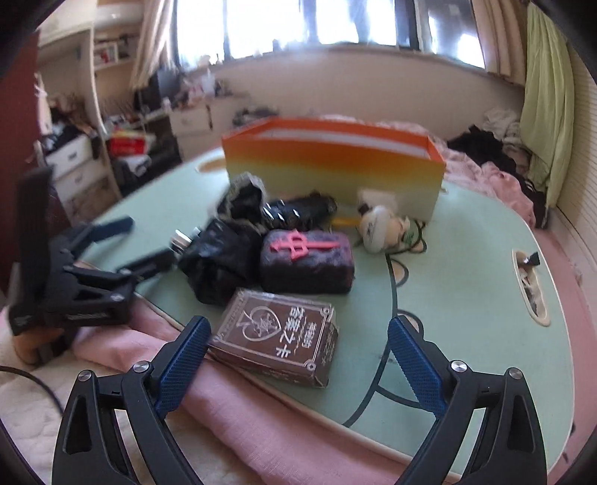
Would you say the small white toy at column 381, row 228 or the orange-to-yellow box at column 336, row 164 is farther from the camera?
the orange-to-yellow box

Tell me the distance from the viewpoint to the surface at column 378, row 175.
roughly 210 millimetres

which of the surface at column 337, row 156 and the surface at column 174, row 383 does the camera see from farther away
the surface at column 337, row 156

Figure out whether the surface at column 280, row 267 or the surface at column 357, row 177 is nearer the camera.
the surface at column 280, row 267

What is the depth value of the surface at column 279, row 264?
roughly 143 millimetres

Let me know the depth of the surface at column 169, row 396.
roughly 58 millimetres

